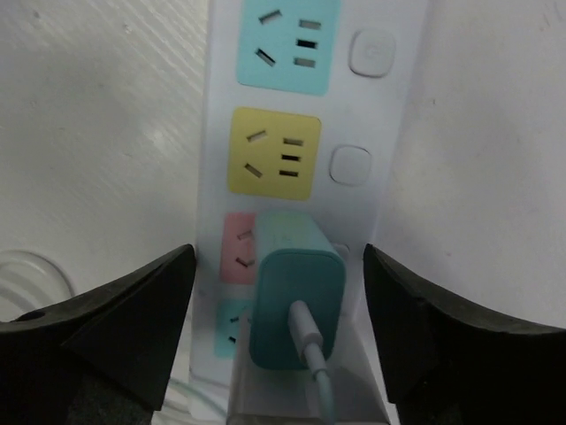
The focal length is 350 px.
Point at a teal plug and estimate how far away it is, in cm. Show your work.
Location: (302, 267)
Edge pixels: (256, 289), (342, 292)
Size in the image = sqrt((342 - 256)**2 + (292 - 289)**2) = 86 px
Physical size ~ 2.8 cm
Distance from the camera = focal length * physical size / size in the image = 350 * 2.8 / 86 = 11.4 cm
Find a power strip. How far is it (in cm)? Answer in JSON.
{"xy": [309, 80], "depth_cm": 12.6}
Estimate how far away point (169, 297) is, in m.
0.119
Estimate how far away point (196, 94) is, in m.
0.154
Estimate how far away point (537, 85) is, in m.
0.161
